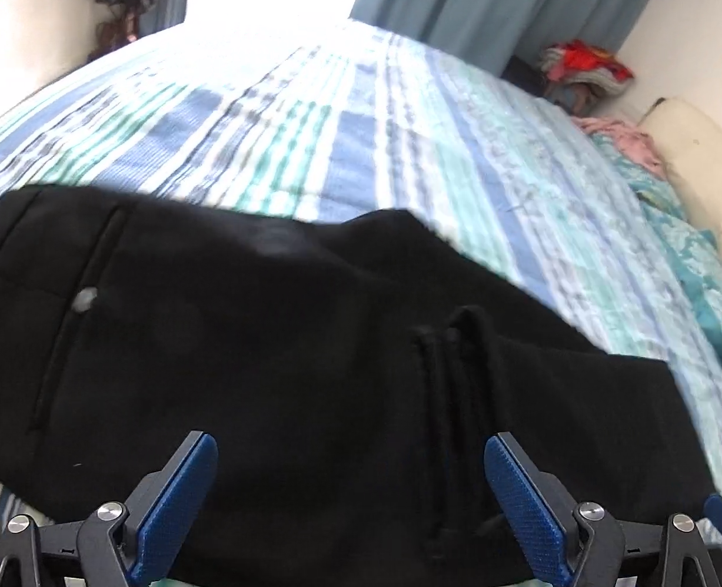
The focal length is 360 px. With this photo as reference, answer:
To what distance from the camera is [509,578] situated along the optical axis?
0.450 ft

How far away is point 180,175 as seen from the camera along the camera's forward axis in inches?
11.01

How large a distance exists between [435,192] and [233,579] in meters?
0.386

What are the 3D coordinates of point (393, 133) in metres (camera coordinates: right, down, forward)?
(0.046, -0.219, 0.464)

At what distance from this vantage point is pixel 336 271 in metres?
0.225

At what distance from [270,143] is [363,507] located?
338 mm

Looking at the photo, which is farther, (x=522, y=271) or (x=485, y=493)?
(x=522, y=271)

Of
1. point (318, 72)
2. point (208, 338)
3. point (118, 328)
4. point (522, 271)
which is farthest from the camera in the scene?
point (318, 72)

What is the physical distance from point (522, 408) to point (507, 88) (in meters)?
1.525

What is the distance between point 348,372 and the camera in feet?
0.611

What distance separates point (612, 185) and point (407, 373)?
1.107 m

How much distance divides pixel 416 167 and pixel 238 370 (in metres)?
0.336

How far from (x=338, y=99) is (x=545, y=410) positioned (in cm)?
49.4

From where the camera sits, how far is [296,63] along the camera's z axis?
580 millimetres

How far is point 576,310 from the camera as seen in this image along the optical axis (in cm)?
35.0

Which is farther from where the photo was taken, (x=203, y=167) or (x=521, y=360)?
(x=203, y=167)

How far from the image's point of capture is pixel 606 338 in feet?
1.124

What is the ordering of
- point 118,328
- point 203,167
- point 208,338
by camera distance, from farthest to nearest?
point 203,167
point 208,338
point 118,328

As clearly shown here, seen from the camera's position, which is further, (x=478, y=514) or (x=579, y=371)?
(x=579, y=371)

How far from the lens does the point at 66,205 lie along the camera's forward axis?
0.494 feet

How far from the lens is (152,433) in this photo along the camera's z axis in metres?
0.131

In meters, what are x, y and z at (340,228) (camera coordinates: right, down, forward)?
(-0.014, -0.046, 0.253)

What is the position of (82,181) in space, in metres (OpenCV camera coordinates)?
(-0.240, -0.107, 0.238)
